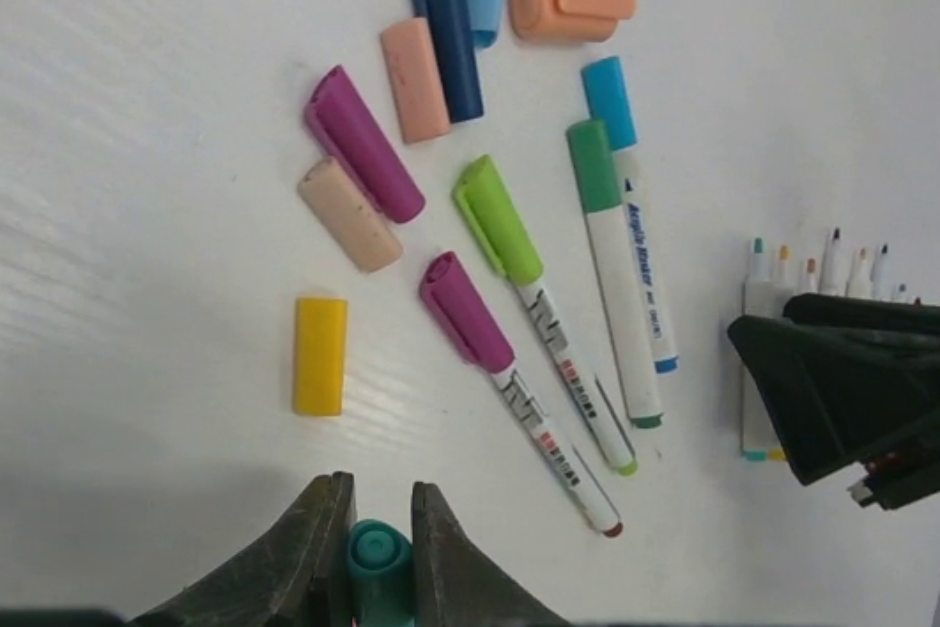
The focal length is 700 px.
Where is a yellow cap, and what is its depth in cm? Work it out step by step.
Location: (321, 316)
Edges: (319, 415), (322, 298)
Apparent size = √((322 - 319)² + (415 - 298)²) = 117 px
True size ≈ 3.0 cm
Distance from the camera = focal length × true size / apparent size = 700 × 3.0 / 117 = 17.9 cm
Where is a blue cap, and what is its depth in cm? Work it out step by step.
Location: (604, 85)
Edges: (599, 61), (618, 149)
Apparent size = √((618 - 599)² + (149 - 61)²) = 90 px
True size ≈ 3.0 cm
Distance from the camera = focal length × true size / apparent size = 700 × 3.0 / 90 = 23.3 cm
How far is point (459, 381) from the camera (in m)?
0.219
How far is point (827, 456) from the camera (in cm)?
28.9
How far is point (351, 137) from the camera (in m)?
0.173
